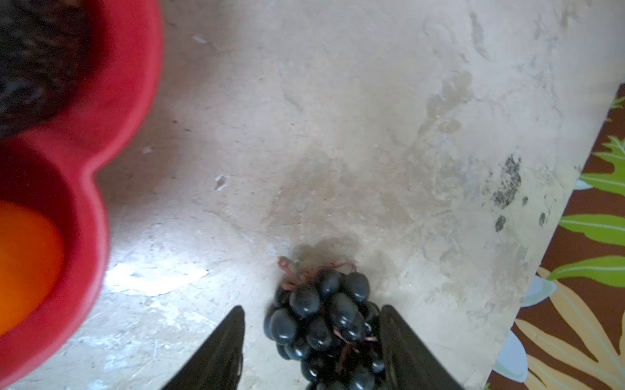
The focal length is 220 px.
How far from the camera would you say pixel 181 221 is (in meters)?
0.13

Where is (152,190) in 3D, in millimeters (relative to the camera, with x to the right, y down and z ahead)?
(-85, -2, 118)

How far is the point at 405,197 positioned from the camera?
0.620 ft

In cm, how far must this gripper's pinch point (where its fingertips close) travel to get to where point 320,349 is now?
5.4

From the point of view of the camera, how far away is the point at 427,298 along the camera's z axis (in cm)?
22.7

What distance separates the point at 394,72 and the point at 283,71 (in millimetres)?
86

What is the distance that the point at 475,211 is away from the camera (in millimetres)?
231

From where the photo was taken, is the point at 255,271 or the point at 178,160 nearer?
the point at 178,160

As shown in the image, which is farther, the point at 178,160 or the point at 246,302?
the point at 246,302

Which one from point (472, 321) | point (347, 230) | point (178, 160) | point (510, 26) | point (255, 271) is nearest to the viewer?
point (178, 160)

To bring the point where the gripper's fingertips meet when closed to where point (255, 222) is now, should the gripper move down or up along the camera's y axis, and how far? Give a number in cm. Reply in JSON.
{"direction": "up", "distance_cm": 3.3}

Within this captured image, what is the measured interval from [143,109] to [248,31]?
8.2 centimetres

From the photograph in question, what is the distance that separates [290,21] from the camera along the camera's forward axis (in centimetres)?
12.9

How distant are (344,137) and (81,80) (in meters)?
0.13

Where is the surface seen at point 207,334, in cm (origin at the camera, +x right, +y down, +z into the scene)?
(-6.8, 8.6, 14.4)

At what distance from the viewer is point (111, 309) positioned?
12.0 cm

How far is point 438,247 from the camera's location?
0.22 meters

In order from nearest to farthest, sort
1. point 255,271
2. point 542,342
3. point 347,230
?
point 255,271 < point 347,230 < point 542,342

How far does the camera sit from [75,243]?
81mm

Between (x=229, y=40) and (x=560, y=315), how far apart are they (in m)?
0.54

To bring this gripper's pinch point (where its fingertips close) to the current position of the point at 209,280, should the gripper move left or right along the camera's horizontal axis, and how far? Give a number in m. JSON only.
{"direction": "left", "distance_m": 0.063}

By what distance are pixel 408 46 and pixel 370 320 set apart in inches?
7.33

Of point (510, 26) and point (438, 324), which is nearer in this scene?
point (510, 26)

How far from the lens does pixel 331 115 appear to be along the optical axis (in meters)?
0.15

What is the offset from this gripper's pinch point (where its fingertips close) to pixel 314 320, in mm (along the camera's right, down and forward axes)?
(3, 22, 40)

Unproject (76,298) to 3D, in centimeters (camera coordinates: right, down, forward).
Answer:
(-8.0, 3.3, 7.5)

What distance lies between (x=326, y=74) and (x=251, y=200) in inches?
3.56
